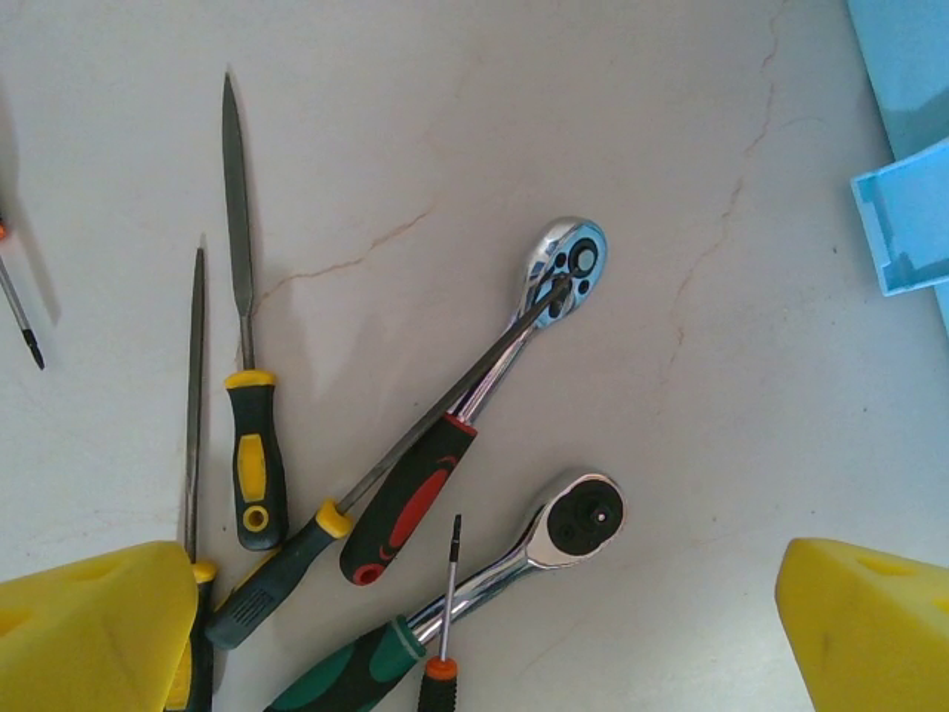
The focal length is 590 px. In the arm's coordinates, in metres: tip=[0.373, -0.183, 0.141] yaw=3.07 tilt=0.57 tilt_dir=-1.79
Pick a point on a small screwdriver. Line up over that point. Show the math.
Small screwdriver: pixel (438, 689)
Where the gripper would land: (454, 489)
Gap right in the image ≈ -0.007 m
Gap up in the image ≈ -0.065 m
Image right, in the arm's axes = (cos(yaw), sin(yaw)) = (cos(3.07), sin(3.07)) = (-0.997, 0.072)
Image up, in the arm's axes = (-sin(yaw), cos(yaw)) = (-0.072, -0.997)
Move = gap right · image right + gap up · image up = -0.007 · (-0.997, 0.072) + (-0.065) · (-0.072, -0.997) = (0.012, 0.064) m
Target = tip + move = (0.373, -0.183) + (0.012, 0.064) = (0.385, -0.119) m
Length of the move = √(0.012² + 0.064²) = 0.065 m
Lined up before the move (within 0.02 m)? 0.065 ≥ 0.02, so no
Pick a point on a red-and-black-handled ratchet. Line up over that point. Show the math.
Red-and-black-handled ratchet: pixel (408, 496)
Where the gripper would land: (454, 489)
Gap right in the image ≈ -0.016 m
Gap up in the image ≈ 0.000 m
Image right, in the arm's axes = (cos(yaw), sin(yaw)) = (cos(3.07), sin(3.07)) = (-0.997, 0.072)
Image up, in the arm's axes = (-sin(yaw), cos(yaw)) = (-0.072, -0.997)
Move = gap right · image right + gap up · image up = -0.016 · (-0.997, 0.072) + 0.000 · (-0.072, -0.997) = (0.016, -0.001) m
Target = tip + move = (0.373, -0.183) + (0.016, -0.001) = (0.389, -0.184) m
Length of the move = √(0.016² + (-0.001)²) = 0.016 m
Lined up before the move (within 0.02 m)? 0.016 < 0.02, so yes
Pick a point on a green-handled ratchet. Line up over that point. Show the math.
Green-handled ratchet: pixel (577, 519)
Where the gripper would land: (454, 489)
Gap right in the image ≈ 0.041 m
Gap up in the image ≈ -0.010 m
Image right, in the arm's axes = (cos(yaw), sin(yaw)) = (cos(3.07), sin(3.07)) = (-0.997, 0.072)
Image up, in the arm's axes = (-sin(yaw), cos(yaw)) = (-0.072, -0.997)
Move = gap right · image right + gap up · image up = 0.041 · (-0.997, 0.072) + (-0.010) · (-0.072, -0.997) = (-0.040, 0.013) m
Target = tip + move = (0.373, -0.183) + (-0.040, 0.013) = (0.333, -0.170) m
Length of the move = √((-0.040)² + 0.013²) = 0.042 m
Lined up before the move (within 0.02 m)? 0.042 ≥ 0.02, so no
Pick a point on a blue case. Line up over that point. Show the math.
Blue case: pixel (905, 215)
Where the gripper would land: (454, 489)
Gap right in the image ≈ 0.167 m
Gap up in the image ≈ 0.097 m
Image right, in the arm's axes = (cos(yaw), sin(yaw)) = (cos(3.07), sin(3.07)) = (-0.997, 0.072)
Image up, in the arm's axes = (-sin(yaw), cos(yaw)) = (-0.072, -0.997)
Move = gap right · image right + gap up · image up = 0.167 · (-0.997, 0.072) + 0.097 · (-0.072, -0.997) = (-0.173, -0.085) m
Target = tip + move = (0.373, -0.183) + (-0.173, -0.085) = (0.200, -0.268) m
Length of the move = √((-0.173)² + (-0.085)²) = 0.193 m
Lined up before the move (within 0.02 m)? 0.193 ≥ 0.02, so no
